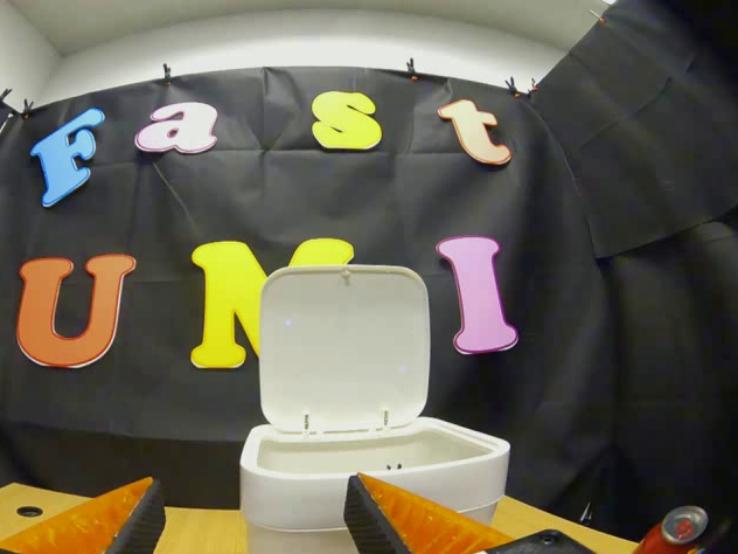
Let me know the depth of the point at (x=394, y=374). 38.3 cm
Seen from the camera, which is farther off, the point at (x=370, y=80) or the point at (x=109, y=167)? the point at (x=370, y=80)
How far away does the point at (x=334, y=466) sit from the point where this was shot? 33.2 cm
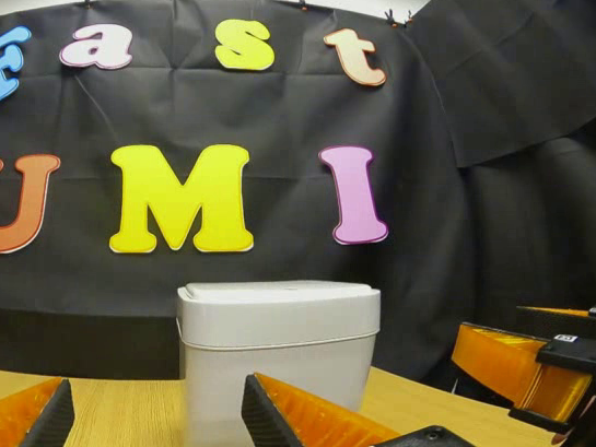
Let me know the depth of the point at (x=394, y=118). 100.7 cm
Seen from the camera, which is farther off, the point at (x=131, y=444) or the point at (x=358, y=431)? the point at (x=131, y=444)
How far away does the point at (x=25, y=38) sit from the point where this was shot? 68.3 cm
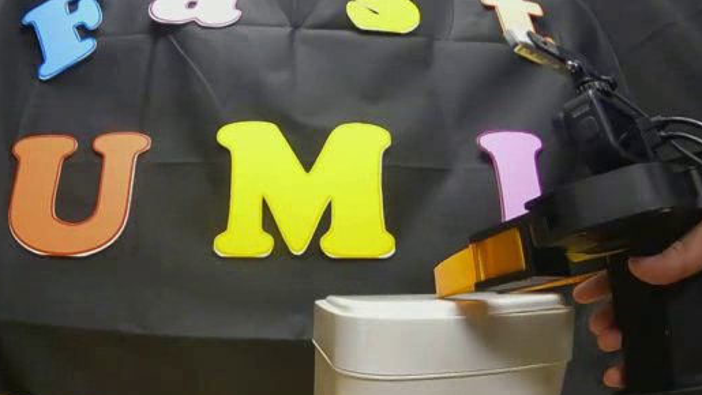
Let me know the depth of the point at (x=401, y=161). 89.4 cm
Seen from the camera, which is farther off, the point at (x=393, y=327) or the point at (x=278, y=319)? the point at (x=278, y=319)
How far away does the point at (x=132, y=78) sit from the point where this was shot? 81.8 cm
